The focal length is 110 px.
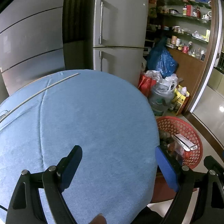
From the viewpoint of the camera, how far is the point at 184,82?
1.086 meters

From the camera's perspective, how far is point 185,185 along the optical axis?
45 millimetres

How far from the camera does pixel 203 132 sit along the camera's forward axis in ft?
3.294

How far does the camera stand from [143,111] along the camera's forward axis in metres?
0.347

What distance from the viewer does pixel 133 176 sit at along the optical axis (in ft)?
0.628

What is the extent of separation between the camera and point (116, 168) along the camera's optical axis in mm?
206

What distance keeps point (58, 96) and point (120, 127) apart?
11.64 inches

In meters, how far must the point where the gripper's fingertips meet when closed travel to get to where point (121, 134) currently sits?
0.148

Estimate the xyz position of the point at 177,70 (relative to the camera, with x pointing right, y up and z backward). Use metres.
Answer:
(0.850, 0.559, -1.127)

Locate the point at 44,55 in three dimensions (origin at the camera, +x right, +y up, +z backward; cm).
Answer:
(-49.2, 41.2, -56.8)

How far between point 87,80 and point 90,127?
1.033 ft

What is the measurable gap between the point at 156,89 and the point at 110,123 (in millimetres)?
939

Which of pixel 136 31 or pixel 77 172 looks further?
pixel 136 31

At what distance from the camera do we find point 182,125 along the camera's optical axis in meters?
0.391

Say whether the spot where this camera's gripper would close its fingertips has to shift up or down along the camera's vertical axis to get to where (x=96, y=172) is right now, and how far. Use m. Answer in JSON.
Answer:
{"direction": "down", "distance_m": 0.086}

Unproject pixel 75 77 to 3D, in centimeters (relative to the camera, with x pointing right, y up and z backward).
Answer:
(-20.4, 19.3, -55.2)

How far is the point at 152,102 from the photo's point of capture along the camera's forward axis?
105.7 centimetres

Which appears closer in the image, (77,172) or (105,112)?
(77,172)

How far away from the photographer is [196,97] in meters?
1.099

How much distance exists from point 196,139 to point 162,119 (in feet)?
0.598

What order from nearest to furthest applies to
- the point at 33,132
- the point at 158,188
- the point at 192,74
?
1. the point at 33,132
2. the point at 158,188
3. the point at 192,74

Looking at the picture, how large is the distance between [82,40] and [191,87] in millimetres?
1527

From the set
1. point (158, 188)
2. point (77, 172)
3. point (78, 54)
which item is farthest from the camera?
point (78, 54)

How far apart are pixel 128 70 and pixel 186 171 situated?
105.2 centimetres

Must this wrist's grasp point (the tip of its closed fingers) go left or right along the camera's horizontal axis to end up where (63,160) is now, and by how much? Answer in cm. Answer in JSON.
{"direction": "left", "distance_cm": 4.9}

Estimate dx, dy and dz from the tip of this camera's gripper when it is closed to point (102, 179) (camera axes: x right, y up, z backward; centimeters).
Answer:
(-2.8, -9.7, -5.7)

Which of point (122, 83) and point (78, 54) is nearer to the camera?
point (122, 83)
